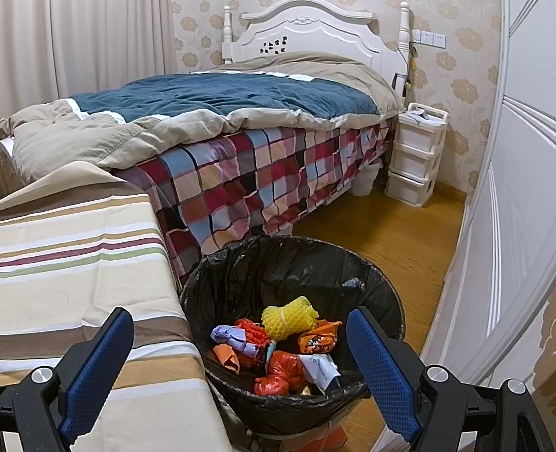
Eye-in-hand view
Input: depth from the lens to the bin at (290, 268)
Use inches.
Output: 18.4 in
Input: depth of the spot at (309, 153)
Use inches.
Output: 41.6 in
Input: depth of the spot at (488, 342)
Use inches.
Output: 10.9 in
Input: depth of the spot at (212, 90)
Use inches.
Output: 47.6 in
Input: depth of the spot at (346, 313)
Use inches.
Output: 16.2 in
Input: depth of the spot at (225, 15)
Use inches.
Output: 87.8 in
